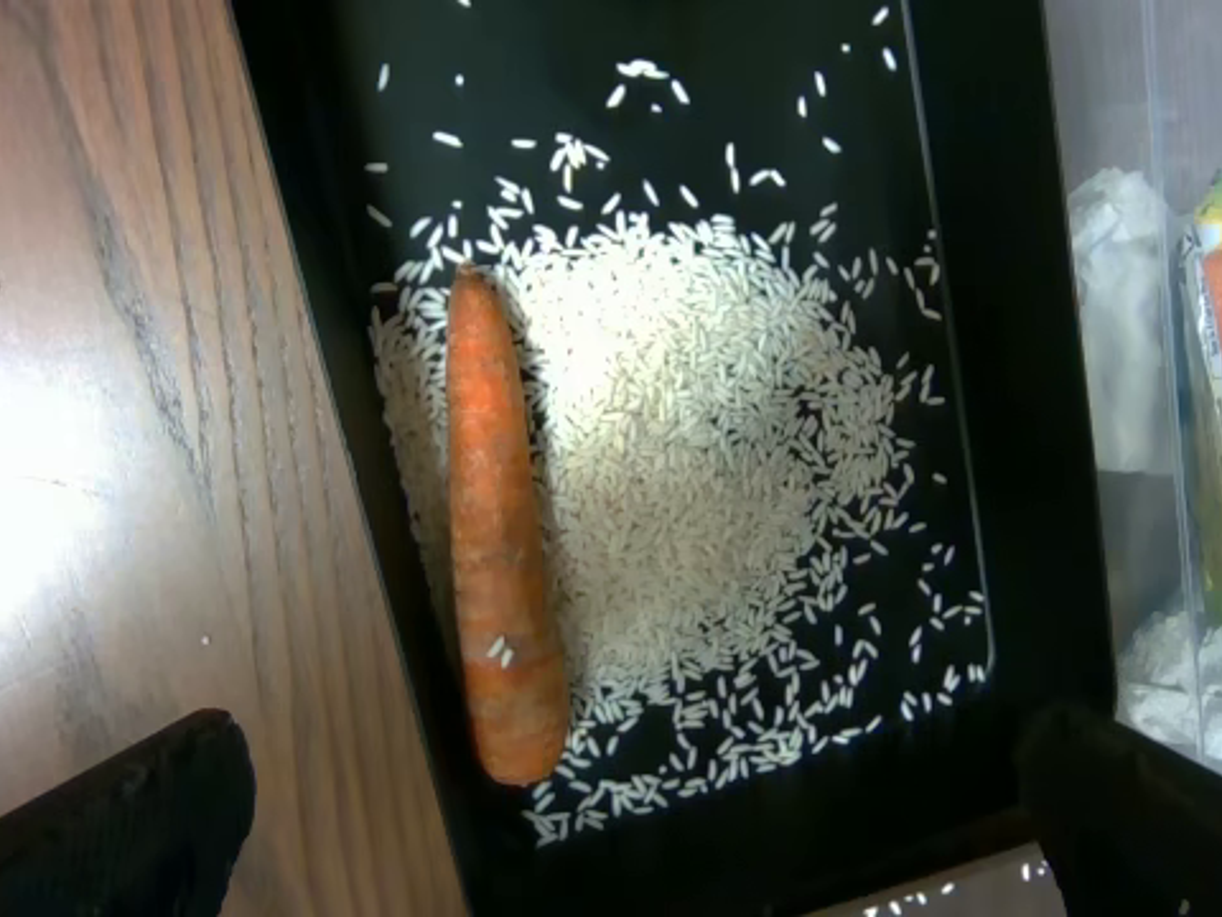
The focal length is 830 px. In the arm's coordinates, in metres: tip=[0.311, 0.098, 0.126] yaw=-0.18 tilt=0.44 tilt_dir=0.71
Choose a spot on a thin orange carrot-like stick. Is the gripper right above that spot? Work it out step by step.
Thin orange carrot-like stick: at (500, 538)
Where the gripper would land: (494, 543)
Error right in the picture ≈ 0.001 m
Error up in the picture ≈ 0.000 m
Picture right, in the arm's axes = (cos(yaw), sin(yaw)) = (cos(-0.18), sin(-0.18)) = (0.984, -0.179)
Picture up, in the arm's axes = (-sin(yaw), cos(yaw)) = (0.179, 0.984)
Move = error right × picture right + error up × picture up = 0.001 × (0.984, -0.179) + 0.000 × (0.179, 0.984) = (0.001, 0.000) m
Goal = tip + move = (0.311, 0.098) + (0.001, 0.000) = (0.312, 0.098) m
Distance to move = √(0.001² + 0.000²) = 0.001 m
Lined up (within 0.02 m)? 0.001 < 0.02, so yes
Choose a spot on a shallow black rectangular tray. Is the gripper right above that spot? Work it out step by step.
Shallow black rectangular tray: at (994, 459)
Where the gripper would land: (494, 543)
Error right in the picture ≈ 0.154 m
Error up in the picture ≈ 0.016 m
Picture right, in the arm's axes = (cos(yaw), sin(yaw)) = (cos(-0.18), sin(-0.18)) = (0.984, -0.179)
Picture up, in the arm's axes = (-sin(yaw), cos(yaw)) = (0.179, 0.984)
Move = error right × picture right + error up × picture up = 0.154 × (0.984, -0.179) + 0.016 × (0.179, 0.984) = (0.154, -0.012) m
Goal = tip + move = (0.311, 0.098) + (0.154, -0.012) = (0.465, 0.086) m
Distance to move = √(0.154² + (-0.012)²) = 0.154 m
Lined up (within 0.02 m)? 0.154 ≥ 0.02, so no
